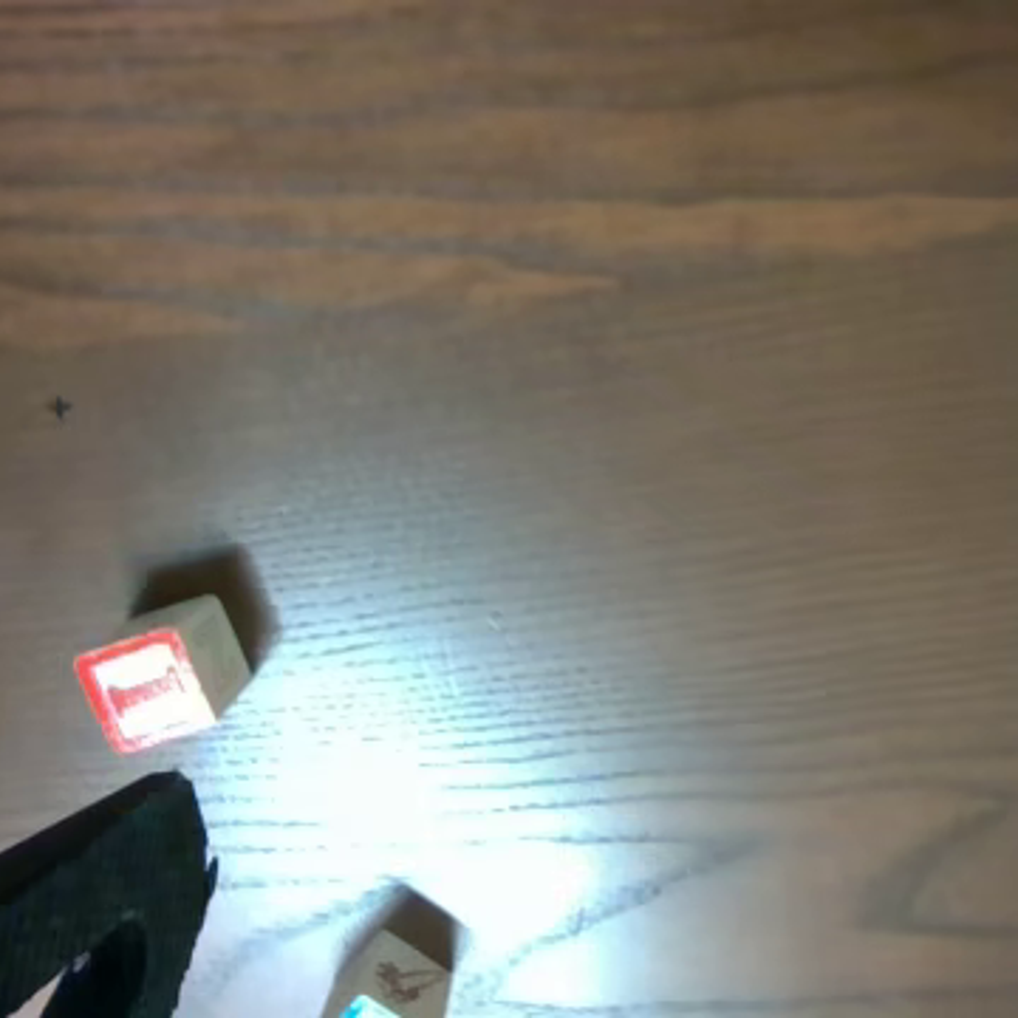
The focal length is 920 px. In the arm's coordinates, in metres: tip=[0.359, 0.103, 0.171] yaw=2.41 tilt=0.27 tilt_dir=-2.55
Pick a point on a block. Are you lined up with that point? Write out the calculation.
Block: at (165, 677)
Spot straight below the gripper: (598, 522)
Offset right in the picture ≈ -0.117 m
Offset up in the picture ≈ -0.035 m
Picture right, in the arm's axes = (cos(yaw), sin(yaw)) = (cos(2.41), sin(2.41)) = (-0.744, 0.668)
Picture up, in the arm's axes = (-sin(yaw), cos(yaw)) = (-0.668, -0.744)
Move = offset right * picture right + offset up * picture up = -0.117 * (-0.744, 0.668) + (-0.035) * (-0.668, -0.744) = (0.110, -0.052) m
New position = tip + move = (0.359, 0.103) + (0.110, -0.052) = (0.469, 0.051) m
Length of the move = sqrt(0.110^2 + (-0.052)^2) = 0.122 m
Lined up (within 0.02 m)? 0.122 >= 0.02, so no
